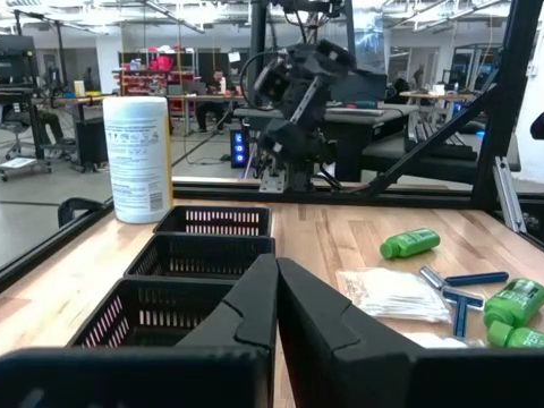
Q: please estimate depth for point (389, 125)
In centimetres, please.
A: About 118.3 cm
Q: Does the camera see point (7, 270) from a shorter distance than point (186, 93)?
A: Yep
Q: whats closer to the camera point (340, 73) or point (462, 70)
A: Point (340, 73)
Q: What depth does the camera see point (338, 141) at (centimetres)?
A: About 104.5 cm
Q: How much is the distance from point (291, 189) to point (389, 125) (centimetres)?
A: About 55.6 cm
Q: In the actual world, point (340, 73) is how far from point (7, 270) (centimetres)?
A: About 53.9 cm
